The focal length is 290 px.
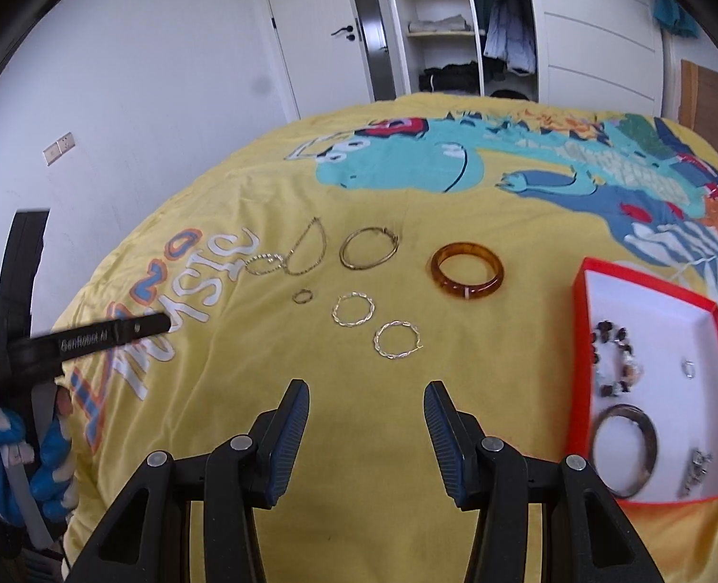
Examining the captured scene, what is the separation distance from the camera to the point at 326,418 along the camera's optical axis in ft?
0.660

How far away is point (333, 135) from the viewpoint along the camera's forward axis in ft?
2.439

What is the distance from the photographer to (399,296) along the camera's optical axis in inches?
10.88

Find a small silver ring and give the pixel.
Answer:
(688, 369)

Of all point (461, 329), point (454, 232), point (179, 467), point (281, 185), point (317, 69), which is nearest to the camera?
point (179, 467)

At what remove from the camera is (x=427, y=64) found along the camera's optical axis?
53.02 inches

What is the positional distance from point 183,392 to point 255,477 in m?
0.223

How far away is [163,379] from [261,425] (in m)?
0.240

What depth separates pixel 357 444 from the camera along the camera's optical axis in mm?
183

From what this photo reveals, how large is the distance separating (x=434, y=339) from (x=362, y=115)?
3.020 ft

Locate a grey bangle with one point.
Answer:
(626,452)

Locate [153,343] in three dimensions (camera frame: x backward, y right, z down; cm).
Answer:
(-28.1, -24.3, 5.6)

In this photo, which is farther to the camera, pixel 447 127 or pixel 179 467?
pixel 447 127

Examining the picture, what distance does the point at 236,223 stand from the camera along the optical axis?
44.5 cm

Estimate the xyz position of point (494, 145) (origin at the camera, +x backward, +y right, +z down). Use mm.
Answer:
(-508, 275, -308)

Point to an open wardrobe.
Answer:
(460,41)

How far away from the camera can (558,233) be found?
287mm

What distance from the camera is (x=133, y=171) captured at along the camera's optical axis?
3.660ft

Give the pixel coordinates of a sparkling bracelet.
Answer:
(265,264)

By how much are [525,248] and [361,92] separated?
5.765 feet

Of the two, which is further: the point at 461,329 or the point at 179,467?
the point at 461,329

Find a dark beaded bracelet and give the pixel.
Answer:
(614, 359)
